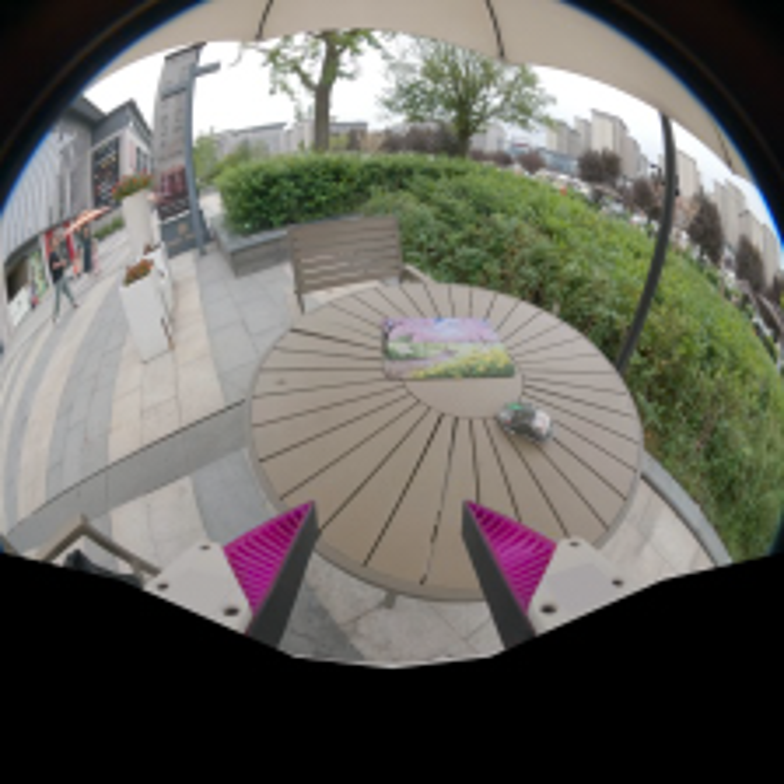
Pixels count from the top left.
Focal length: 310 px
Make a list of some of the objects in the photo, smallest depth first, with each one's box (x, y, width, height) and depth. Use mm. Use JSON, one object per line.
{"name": "colorful landscape picture", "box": [385, 318, 129, 64], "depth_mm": 656}
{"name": "brown wooden chair", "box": [287, 217, 140, 95], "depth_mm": 1223}
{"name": "white planter", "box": [119, 270, 53, 90], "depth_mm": 1634}
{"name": "white planter", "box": [136, 245, 39, 77], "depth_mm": 2106}

